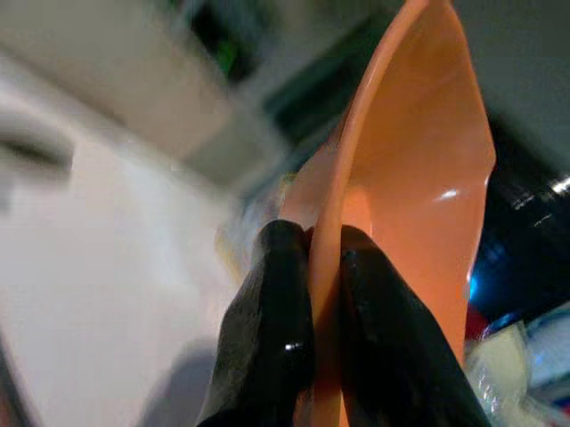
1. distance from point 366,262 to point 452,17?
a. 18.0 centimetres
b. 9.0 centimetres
b
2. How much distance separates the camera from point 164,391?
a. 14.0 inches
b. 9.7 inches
b
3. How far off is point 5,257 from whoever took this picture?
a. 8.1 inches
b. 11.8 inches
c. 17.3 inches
a
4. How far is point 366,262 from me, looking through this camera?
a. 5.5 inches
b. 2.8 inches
b
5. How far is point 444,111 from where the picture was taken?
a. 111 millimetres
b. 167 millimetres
b
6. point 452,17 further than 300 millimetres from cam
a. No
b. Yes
a
